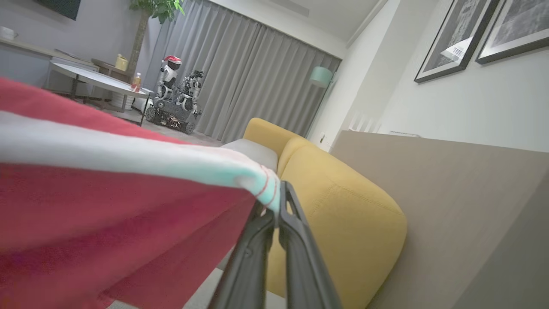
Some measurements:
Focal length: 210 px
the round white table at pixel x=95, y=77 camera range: 181 cm
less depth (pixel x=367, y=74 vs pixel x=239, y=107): Pixel x=367, y=74
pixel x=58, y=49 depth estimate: 207 cm
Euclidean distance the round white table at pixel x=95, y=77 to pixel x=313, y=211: 230 cm
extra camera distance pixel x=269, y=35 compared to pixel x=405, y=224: 290 cm
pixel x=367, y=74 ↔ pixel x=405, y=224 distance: 156 cm
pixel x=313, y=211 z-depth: 57 cm
